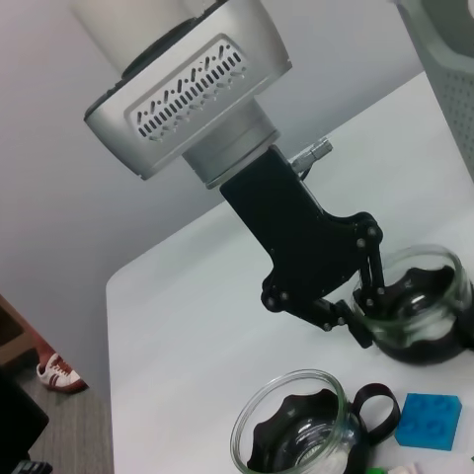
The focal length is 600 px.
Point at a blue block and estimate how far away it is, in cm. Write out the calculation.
Location: (430, 417)
Opposite edges: (401, 418), (458, 424)
Apparent span = sqrt((458 - 401)^2 + (424 - 418)^2) = 57 px
True span ≈ 3.2 cm
Distance = focal length * true span / apparent span = 600 * 3.2 / 57 = 33.7 cm
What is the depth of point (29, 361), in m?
2.317
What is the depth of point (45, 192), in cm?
78.5
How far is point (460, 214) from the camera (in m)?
0.502
